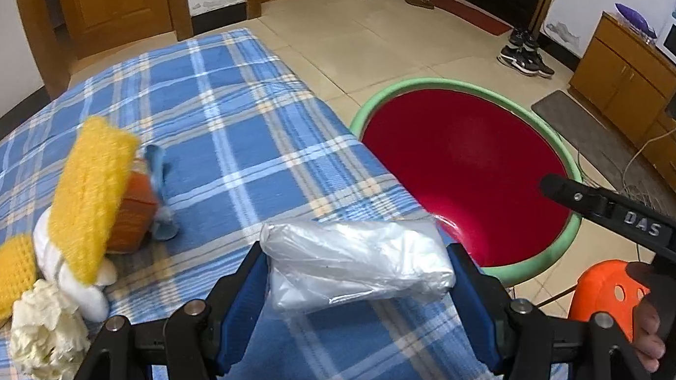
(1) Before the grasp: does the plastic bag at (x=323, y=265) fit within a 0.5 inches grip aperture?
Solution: No
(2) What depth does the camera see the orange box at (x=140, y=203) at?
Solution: I'd say 13.8 centimetres.
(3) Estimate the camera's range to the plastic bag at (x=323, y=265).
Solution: Somewhere near 10.4 centimetres.
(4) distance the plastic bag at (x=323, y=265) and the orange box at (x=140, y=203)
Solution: Around 11.8 centimetres.
